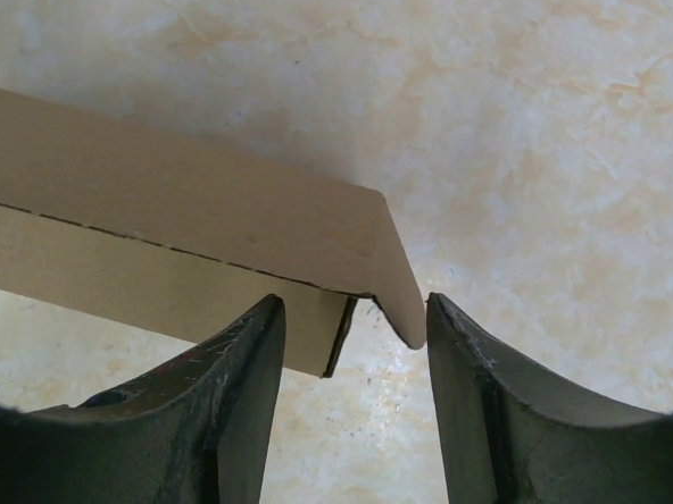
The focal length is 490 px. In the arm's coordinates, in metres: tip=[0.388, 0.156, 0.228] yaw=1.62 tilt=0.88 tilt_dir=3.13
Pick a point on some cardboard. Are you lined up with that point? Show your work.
Cardboard: at (58, 206)
Where the gripper would land if lowered vertically: (339, 264)
Gap right in the image ≈ -0.079 m
Gap up in the image ≈ 0.027 m
Image right, in the arm's axes = (cos(yaw), sin(yaw)) = (cos(1.62), sin(1.62)) = (-0.049, 0.999)
Image up, in the arm's axes = (-sin(yaw), cos(yaw)) = (-0.999, -0.049)
Move = gap right · image right + gap up · image up = -0.079 · (-0.049, 0.999) + 0.027 · (-0.999, -0.049) = (-0.023, -0.080) m
New position = tip + move = (0.388, 0.156) + (-0.023, -0.080) = (0.365, 0.076) m
Length of the move = √((-0.023)² + (-0.080)²) = 0.083 m
Lined up (within 0.02 m)? 0.083 ≥ 0.02, so no
